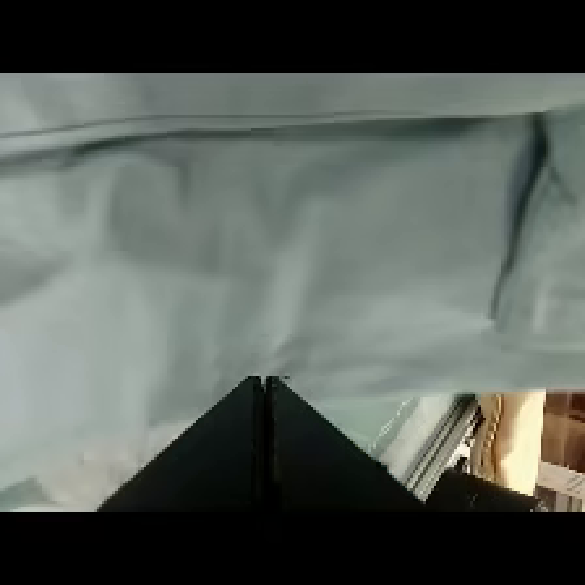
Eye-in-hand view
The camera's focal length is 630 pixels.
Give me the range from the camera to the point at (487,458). approx. 22.4 in
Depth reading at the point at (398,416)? approx. 17.4 in
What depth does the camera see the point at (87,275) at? approx. 8.3 in
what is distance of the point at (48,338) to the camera approx. 8.0 in
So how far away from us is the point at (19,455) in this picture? approx. 8.0 in
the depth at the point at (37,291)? approx. 7.8 in
